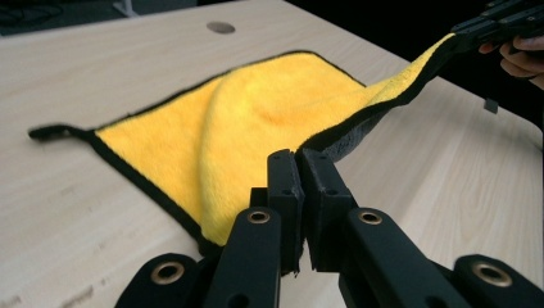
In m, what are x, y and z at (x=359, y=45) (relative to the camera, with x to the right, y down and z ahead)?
(0.175, -0.216, 0.552)

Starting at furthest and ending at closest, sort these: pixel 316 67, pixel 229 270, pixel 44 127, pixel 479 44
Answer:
pixel 316 67 > pixel 479 44 > pixel 44 127 > pixel 229 270

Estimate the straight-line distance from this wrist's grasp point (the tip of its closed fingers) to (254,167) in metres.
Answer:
0.154

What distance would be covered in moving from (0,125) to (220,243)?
22.7 cm

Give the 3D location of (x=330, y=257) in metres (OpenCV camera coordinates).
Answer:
(0.017, 0.029, 0.080)

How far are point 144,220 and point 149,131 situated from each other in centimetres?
10.1

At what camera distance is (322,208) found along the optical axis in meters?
0.077

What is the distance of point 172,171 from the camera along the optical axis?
0.249 metres

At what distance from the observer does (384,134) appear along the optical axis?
0.359 metres

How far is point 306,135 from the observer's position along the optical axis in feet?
1.046

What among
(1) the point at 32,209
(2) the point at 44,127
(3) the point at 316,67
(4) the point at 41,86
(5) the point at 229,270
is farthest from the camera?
(3) the point at 316,67

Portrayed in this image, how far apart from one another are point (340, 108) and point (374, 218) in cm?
30.1

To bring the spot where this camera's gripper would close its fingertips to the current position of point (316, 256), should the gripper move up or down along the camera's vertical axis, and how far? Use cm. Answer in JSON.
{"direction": "down", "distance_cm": 2.2}

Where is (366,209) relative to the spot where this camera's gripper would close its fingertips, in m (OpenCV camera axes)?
(0.016, 0.008, -0.038)

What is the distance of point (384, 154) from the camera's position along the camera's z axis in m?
0.329

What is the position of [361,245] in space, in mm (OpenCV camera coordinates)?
(20, 21, 63)

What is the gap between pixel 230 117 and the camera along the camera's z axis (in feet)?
0.993

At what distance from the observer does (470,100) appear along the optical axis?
0.481 m

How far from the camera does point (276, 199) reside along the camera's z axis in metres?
0.079

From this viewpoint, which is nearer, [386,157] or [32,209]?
[32,209]

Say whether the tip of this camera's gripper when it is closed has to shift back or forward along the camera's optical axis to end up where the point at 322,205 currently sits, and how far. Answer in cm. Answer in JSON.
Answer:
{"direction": "back", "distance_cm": 3.7}

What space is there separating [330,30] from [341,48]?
77mm

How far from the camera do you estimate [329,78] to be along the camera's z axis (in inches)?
16.77

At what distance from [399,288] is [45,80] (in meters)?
0.381

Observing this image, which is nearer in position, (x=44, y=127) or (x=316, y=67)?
(x=44, y=127)

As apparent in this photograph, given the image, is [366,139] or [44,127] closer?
[44,127]

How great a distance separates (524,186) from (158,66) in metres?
0.486
